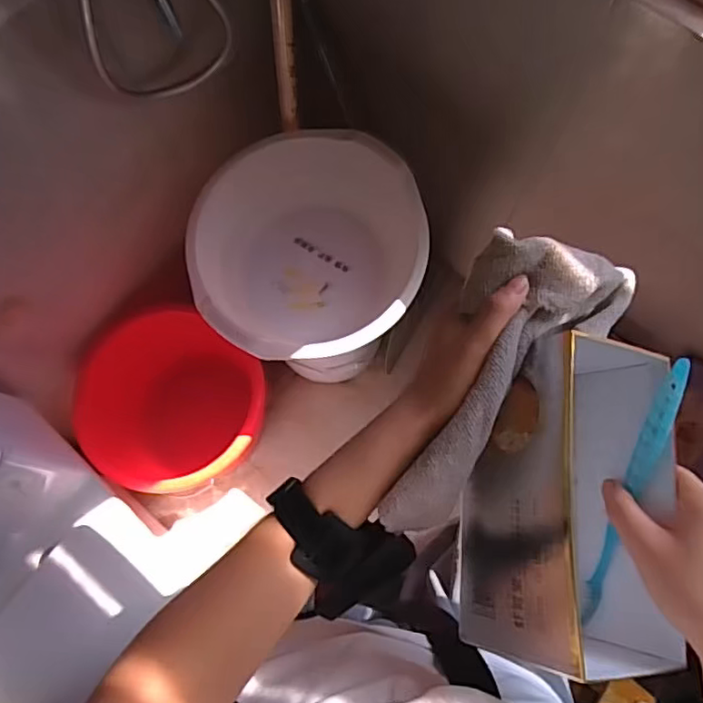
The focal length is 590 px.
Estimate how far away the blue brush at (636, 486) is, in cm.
37.4
